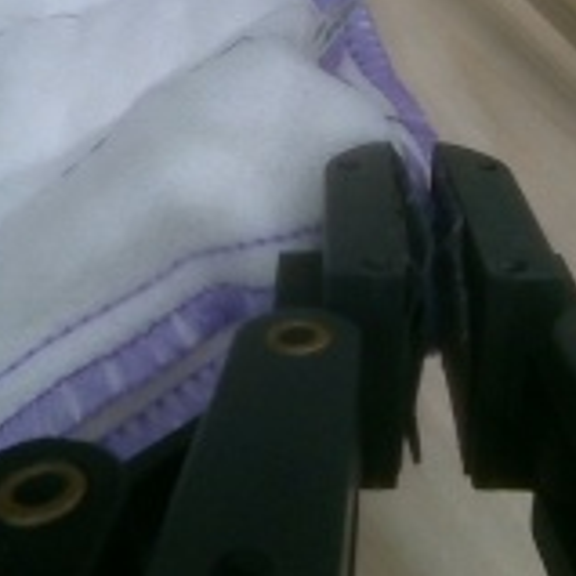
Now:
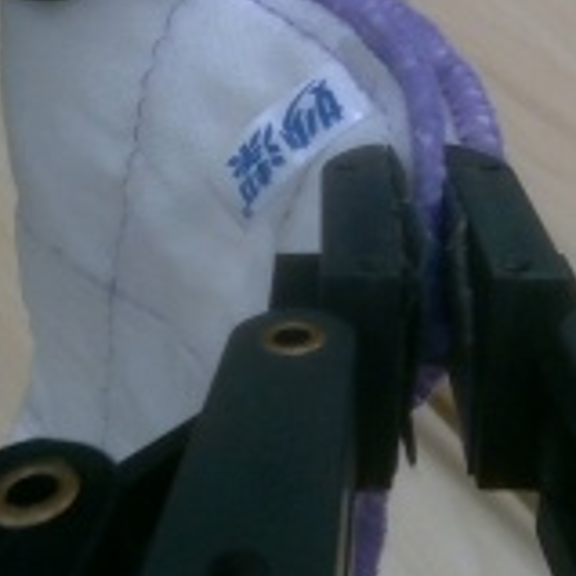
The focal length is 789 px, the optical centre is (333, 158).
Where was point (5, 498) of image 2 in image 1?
on the gripper
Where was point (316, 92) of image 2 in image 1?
moved
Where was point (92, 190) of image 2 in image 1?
moved
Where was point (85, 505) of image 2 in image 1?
on the gripper
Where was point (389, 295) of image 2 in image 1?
on the gripper
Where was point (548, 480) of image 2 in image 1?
on the gripper
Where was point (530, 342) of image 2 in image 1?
on the gripper
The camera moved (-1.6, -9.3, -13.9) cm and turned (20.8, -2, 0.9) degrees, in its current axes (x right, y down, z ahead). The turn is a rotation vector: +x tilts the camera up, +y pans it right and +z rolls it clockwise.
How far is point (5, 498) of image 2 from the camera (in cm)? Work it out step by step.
Same point in image 1: it moves with the camera, so can't triangulate
Depth by eye ~ 5.5 cm
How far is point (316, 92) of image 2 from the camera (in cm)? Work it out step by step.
Same point in image 1: it moved, so can't triangulate
Depth by eye ~ 10.9 cm
